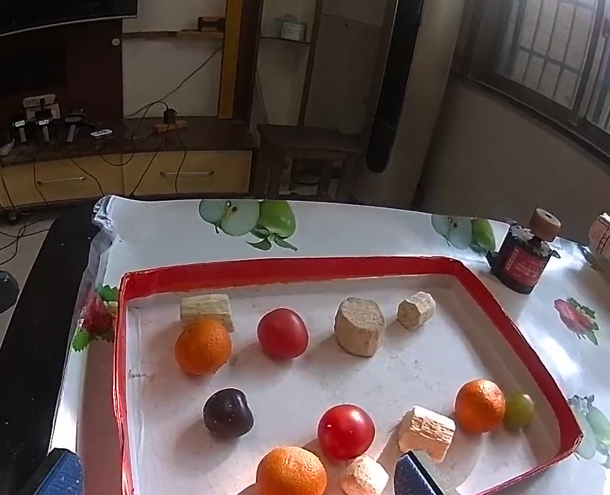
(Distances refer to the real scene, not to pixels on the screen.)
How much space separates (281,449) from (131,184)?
1.733 meters

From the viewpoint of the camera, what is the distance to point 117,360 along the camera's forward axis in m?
0.203

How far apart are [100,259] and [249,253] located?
5.23 inches

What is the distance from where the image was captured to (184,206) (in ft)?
1.253

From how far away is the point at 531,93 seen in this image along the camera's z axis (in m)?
1.625

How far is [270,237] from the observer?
38.7 cm

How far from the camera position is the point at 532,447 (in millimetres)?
242

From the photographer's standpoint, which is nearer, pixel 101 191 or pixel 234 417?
pixel 234 417

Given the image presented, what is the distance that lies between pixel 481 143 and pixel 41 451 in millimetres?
2049

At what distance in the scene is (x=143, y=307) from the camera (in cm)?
28.1

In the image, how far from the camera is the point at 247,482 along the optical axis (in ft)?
0.618

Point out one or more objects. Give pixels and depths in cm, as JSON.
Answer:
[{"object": "cork lid", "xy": [546, 225], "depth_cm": 38.1}, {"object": "red-rimmed white tray", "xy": [126, 446], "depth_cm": 17.2}, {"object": "TV cabinet", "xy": [115, 177], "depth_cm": 165.8}, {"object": "green grape", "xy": [518, 409], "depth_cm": 24.7}, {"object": "dark plum", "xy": [228, 411], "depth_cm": 20.1}]

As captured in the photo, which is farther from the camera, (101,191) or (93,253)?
(101,191)

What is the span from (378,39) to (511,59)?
0.717 m

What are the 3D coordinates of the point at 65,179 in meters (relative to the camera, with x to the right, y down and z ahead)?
(-1.024, -0.351, 1.579)

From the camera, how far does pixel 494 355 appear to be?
1.030ft

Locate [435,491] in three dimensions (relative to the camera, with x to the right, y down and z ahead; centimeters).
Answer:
(3.5, 5.8, 8.6)

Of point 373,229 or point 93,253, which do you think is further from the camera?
point 373,229
